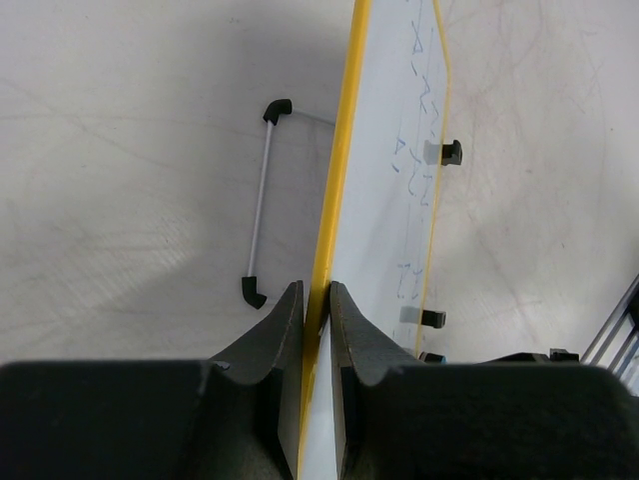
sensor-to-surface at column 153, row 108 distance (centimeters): 26
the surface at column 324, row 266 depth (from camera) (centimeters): 14
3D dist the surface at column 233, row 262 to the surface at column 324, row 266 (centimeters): 15
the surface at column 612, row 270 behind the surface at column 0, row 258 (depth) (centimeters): 26
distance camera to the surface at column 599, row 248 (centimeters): 47
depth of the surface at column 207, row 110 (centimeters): 28
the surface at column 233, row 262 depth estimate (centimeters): 28
